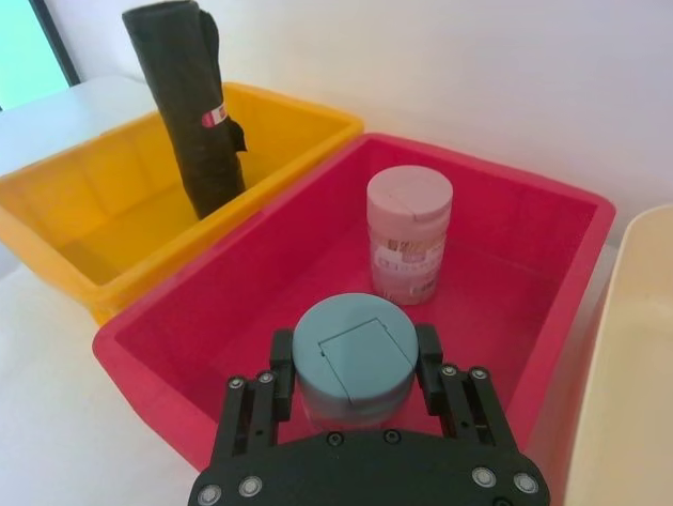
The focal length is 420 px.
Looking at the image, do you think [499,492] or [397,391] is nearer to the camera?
[499,492]

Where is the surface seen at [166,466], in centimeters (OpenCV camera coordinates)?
(-8.7, 10.9, 21.3)

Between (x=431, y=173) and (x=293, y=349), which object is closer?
(x=293, y=349)

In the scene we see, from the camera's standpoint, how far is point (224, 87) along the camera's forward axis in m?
0.41

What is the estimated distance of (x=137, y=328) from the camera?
7.90 inches

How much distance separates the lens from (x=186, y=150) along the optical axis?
307mm

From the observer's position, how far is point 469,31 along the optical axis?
0.953 feet

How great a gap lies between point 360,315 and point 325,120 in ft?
0.73

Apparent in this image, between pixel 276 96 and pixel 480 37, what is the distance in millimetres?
179

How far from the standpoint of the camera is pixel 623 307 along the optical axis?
26.2cm

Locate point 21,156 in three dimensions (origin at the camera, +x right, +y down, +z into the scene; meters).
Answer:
(-0.353, -0.108, 0.469)

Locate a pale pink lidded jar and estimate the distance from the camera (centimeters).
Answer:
(408,235), 23.4 centimeters

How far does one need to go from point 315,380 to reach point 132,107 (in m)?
0.53

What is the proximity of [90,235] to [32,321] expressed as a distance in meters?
0.09

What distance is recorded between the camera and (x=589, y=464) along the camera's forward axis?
0.20 meters

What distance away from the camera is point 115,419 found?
234 mm

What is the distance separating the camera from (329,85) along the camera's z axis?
0.39 meters

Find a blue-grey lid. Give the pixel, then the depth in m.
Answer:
(355,353), 0.160 m

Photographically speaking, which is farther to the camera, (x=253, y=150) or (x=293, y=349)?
(x=253, y=150)
